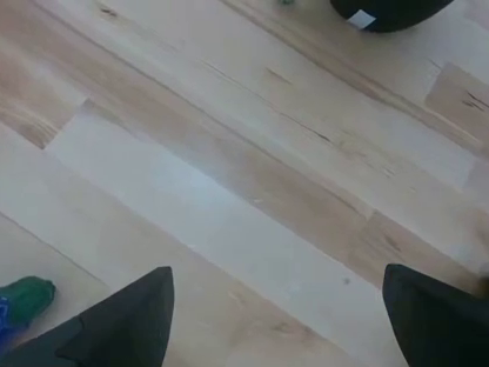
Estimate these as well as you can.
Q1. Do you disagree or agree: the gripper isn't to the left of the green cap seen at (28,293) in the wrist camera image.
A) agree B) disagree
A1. A)

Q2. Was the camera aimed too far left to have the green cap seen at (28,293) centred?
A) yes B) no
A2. B)

